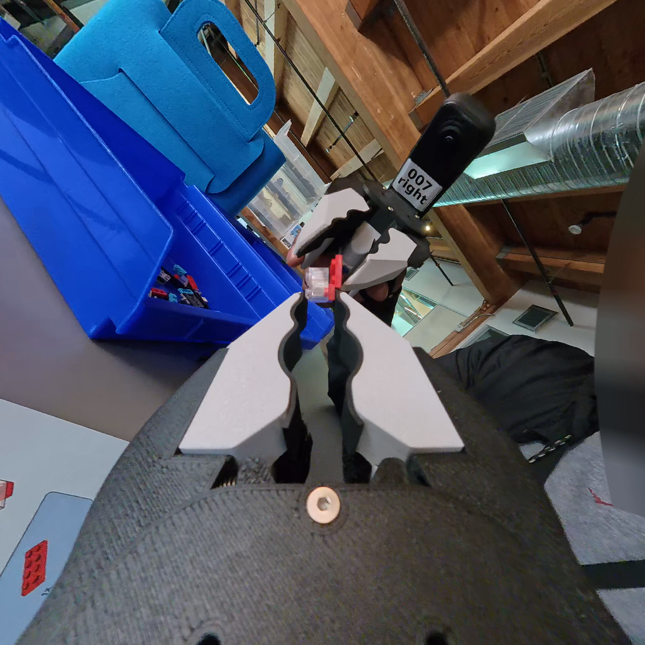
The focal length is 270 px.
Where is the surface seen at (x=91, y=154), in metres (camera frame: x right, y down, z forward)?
(-0.162, -0.118, 0.190)

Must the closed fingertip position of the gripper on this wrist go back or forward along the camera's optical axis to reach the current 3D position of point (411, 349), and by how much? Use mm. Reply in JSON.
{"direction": "back", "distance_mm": 59}

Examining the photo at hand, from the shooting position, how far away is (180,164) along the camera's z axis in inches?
18.77

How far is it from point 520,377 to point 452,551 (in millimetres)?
408

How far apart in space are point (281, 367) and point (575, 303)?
16.219 ft

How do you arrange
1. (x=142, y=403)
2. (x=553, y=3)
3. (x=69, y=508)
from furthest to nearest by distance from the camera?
(x=553, y=3) > (x=142, y=403) > (x=69, y=508)

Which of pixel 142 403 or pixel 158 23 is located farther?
pixel 158 23

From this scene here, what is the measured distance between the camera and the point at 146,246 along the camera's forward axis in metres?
0.17

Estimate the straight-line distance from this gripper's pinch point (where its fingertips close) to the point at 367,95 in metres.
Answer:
4.15

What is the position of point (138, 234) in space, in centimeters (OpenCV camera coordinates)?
(-11.8, -5.6, 17.4)

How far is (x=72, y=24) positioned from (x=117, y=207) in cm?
483.0

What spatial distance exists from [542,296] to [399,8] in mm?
4022

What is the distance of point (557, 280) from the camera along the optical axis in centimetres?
398.5

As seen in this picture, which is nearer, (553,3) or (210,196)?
(210,196)

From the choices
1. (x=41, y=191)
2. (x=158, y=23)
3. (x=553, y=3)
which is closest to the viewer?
(x=41, y=191)

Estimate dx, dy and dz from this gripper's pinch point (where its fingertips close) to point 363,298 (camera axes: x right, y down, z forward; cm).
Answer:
(3.8, -0.6, 9.8)

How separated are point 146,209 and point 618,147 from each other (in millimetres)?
2133

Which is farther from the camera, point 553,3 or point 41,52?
point 553,3

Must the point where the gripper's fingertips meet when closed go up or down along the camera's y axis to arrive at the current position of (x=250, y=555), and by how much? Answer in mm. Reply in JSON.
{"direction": "down", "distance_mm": 54}

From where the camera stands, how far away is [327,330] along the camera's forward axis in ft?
1.86

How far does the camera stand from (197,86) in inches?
17.44

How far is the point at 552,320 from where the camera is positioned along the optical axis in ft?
12.35

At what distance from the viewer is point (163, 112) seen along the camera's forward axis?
17.50 inches

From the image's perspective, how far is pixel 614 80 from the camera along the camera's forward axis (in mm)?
1952

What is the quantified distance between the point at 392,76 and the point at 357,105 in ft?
1.57

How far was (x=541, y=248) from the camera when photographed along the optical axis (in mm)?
3757

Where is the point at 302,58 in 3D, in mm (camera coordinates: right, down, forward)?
(-338, -4544, 4660)
